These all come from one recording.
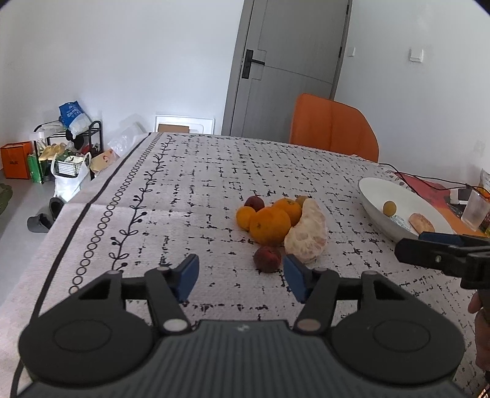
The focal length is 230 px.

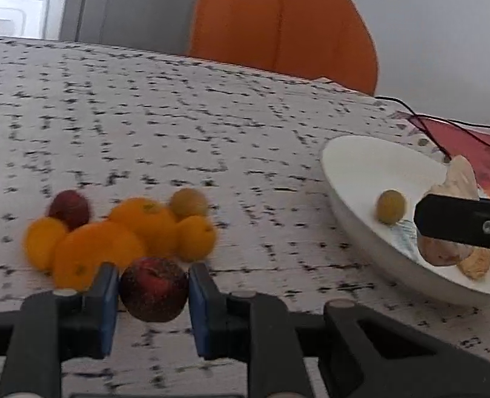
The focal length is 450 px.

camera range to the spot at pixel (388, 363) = 7.4 cm
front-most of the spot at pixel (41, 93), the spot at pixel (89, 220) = the spot at pixel (89, 220)
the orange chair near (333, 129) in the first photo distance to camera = 88.6 cm
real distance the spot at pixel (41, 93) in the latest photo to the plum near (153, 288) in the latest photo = 29.0 cm
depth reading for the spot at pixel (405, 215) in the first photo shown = 35.2 cm
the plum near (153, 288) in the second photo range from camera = 13.3 cm
